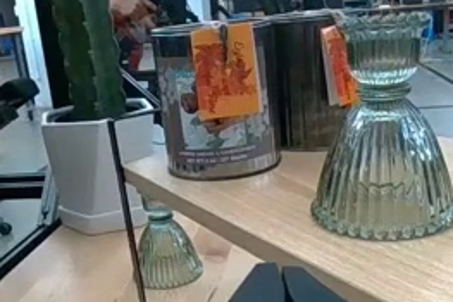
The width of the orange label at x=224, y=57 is 3.4 centimetres.
